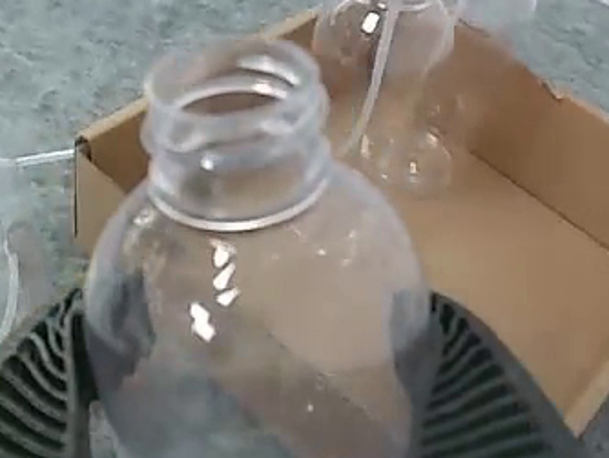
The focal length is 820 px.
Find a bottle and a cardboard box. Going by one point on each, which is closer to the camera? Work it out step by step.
Bottle: at (258, 300), depth ≈ 9.6 cm
Cardboard box: at (569, 232), depth ≈ 32.0 cm
Compare the depths: 9.6 < 32.0
Closer: bottle
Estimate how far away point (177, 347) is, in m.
0.098
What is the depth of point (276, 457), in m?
0.101
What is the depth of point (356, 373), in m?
0.099
